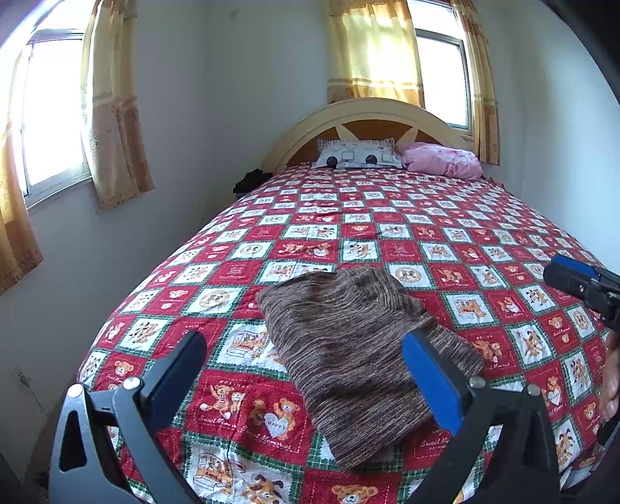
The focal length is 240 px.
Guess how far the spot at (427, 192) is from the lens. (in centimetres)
89.3

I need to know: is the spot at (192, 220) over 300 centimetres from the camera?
No

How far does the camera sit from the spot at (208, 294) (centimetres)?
39.9

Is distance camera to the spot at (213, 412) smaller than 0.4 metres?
Yes

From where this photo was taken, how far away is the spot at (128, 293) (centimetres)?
99.8

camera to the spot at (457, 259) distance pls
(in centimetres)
43.1

